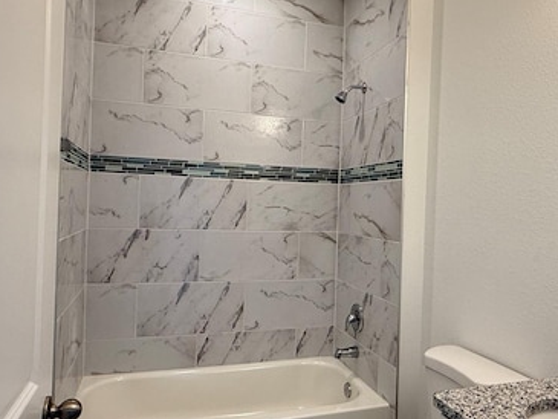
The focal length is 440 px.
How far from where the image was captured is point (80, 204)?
2170 millimetres

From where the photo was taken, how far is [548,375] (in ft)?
4.48

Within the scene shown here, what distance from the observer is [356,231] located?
2494 millimetres

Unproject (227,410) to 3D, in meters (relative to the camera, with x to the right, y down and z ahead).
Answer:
(-0.28, 1.14, 2.55)

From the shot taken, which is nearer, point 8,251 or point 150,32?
point 8,251

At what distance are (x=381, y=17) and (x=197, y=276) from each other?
5.68 feet

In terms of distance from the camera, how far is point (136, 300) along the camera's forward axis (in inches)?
98.2

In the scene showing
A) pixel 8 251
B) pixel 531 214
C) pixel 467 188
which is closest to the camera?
pixel 8 251

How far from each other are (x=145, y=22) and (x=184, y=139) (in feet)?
2.16

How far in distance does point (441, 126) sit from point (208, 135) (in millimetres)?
1290

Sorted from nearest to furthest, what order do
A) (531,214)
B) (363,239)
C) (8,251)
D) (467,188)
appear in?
(8,251) → (531,214) → (467,188) → (363,239)

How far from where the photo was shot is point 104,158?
2431 mm

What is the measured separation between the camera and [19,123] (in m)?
0.76

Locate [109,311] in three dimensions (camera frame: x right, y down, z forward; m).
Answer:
(-0.90, 0.54, 2.45)

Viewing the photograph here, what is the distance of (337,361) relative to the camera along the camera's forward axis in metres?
2.66

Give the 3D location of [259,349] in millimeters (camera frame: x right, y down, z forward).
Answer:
(-109, 835, 2672)

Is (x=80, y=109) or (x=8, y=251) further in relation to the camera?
(x=80, y=109)

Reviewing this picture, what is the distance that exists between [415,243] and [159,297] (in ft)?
4.68

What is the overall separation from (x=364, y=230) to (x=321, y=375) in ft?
3.05

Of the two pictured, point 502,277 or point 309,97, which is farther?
point 309,97

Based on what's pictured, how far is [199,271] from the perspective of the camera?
259 cm

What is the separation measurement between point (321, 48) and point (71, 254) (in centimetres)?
182

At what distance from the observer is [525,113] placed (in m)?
1.48
